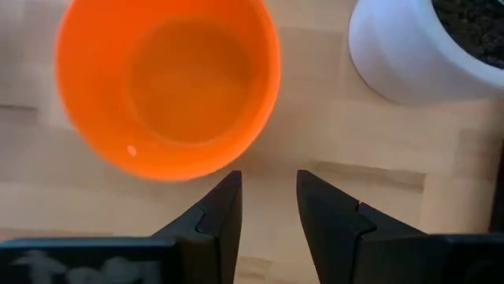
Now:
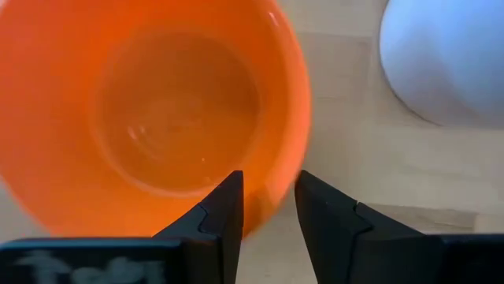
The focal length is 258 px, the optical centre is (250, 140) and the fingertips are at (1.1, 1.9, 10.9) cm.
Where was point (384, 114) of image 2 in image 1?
[352, 92]
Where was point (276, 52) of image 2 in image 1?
[265, 38]
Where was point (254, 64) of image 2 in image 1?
[251, 49]
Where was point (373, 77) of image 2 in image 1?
[344, 62]
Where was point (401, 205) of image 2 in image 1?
[364, 165]
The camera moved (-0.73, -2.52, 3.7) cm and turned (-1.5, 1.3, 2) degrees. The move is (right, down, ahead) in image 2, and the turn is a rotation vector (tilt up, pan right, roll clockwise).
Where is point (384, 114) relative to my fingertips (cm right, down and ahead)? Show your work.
Match in image 1: (352, 92)
Lens distortion: small
Without the rotation = (352, 92) rotated by (1.5, -1.3, -2) degrees = (344, 82)
Parallax in x = 344 - 384 = -40 px
Pixels from centre = 344 - 250 = 94 px
Depth = (focal length * move right - pixels from centre * move ahead) / parallax = (258 * (-0.73) - 94 * 3.7) / (-40) = (-188.34 - 347.8) / (-40) = -536.14 / (-40) = 13.4 cm
Right of the camera = (x - centre x) * depth / focal length = (384 - 250) * 13.4 / 258 = 7.0 cm
Down from the camera = (y - centre y) * depth / focal length = (114 - 140) * 13.4 / 258 = -1.4 cm
From the fingertips = (right, down, depth) - fingertips = (7.0, -1.4, 13.4) - (1.1, 1.9, 10.9) = (5.9, -3.3, 2.5) cm
If I closed now, would that point be between the fingertips? no
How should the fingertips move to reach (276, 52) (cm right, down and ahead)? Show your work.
Match in image 1: (265, 38)
Lens distortion: small
Without the rotation = (265, 38) rotated by (1.5, -1.3, -2) degrees = (256, 30)
Parallax in y = 30 - 52 = -22 px
Pixels from centre = 30 - 140 = -110 px
Depth = (focal length * move down - pixels from centre * move ahead) / parallax = (258 * (-2.52) - (-110) * 3.7) / (-22) = (-650.16 - (-407)) / (-22) = -243.16 / (-22) = 11.1 cm
Right of the camera = (x - centre x) * depth / focal length = (276 - 250) * 11.1 / 258 = 1.1 cm
Down from the camera = (y - centre y) * depth / focal length = (52 - 140) * 11.1 / 258 = -3.8 cm
From the fingertips = (right, down, depth) - fingertips = (1.1, -3.8, 11.1) - (1.1, 1.9, 10.9) = (0.0, -5.7, 0.2) cm
If I closed now, would that point be between the fingertips? no
